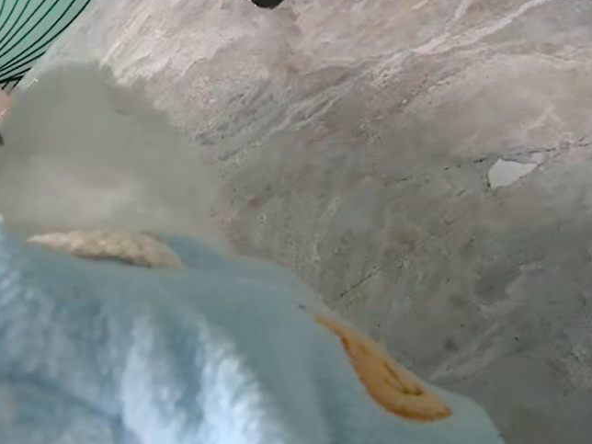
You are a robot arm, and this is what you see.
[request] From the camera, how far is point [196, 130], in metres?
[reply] 0.423 metres.
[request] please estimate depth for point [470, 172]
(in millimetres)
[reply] 285 millimetres.
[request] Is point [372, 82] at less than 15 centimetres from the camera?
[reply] No.
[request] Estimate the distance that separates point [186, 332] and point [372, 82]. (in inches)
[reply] 11.8 inches.
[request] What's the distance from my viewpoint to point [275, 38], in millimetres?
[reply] 433 millimetres.
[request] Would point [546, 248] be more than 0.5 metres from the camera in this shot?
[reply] No.
